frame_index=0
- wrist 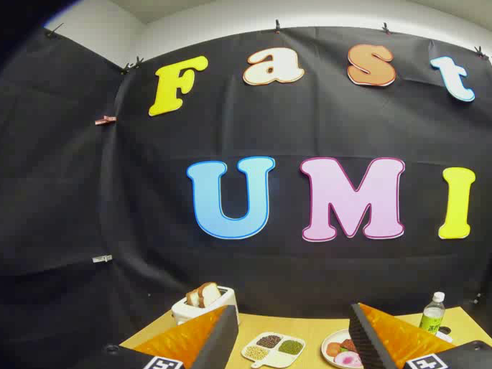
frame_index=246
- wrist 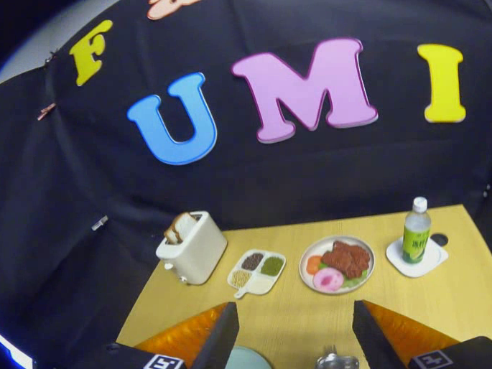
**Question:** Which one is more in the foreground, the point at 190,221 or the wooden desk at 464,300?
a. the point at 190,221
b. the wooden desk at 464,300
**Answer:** b. the wooden desk at 464,300

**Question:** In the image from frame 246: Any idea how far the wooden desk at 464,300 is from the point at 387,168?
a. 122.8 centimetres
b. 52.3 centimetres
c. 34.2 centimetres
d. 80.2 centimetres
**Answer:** b. 52.3 centimetres

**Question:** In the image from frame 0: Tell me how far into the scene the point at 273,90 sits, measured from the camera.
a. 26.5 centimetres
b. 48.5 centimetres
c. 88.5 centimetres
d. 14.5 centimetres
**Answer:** c. 88.5 centimetres

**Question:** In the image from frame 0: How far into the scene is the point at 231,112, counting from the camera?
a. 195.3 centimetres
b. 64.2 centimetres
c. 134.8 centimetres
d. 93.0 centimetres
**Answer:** d. 93.0 centimetres

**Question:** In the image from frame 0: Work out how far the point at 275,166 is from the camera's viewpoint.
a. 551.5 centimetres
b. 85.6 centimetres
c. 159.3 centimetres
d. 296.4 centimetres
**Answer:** b. 85.6 centimetres

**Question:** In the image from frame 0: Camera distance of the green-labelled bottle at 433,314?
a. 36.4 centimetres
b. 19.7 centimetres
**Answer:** a. 36.4 centimetres

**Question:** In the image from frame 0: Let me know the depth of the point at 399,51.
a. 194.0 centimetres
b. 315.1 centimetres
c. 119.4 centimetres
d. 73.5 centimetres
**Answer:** d. 73.5 centimetres

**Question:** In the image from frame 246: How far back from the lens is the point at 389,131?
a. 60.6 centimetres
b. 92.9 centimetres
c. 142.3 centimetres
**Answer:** a. 60.6 centimetres

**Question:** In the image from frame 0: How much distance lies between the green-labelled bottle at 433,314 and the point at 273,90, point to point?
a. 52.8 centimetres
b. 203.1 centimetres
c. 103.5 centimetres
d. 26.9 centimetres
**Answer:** c. 103.5 centimetres

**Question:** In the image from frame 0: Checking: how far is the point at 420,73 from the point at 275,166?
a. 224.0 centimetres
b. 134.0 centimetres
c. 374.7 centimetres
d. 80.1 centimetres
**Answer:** d. 80.1 centimetres

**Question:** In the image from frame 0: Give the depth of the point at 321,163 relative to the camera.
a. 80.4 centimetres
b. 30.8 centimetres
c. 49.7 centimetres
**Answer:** a. 80.4 centimetres

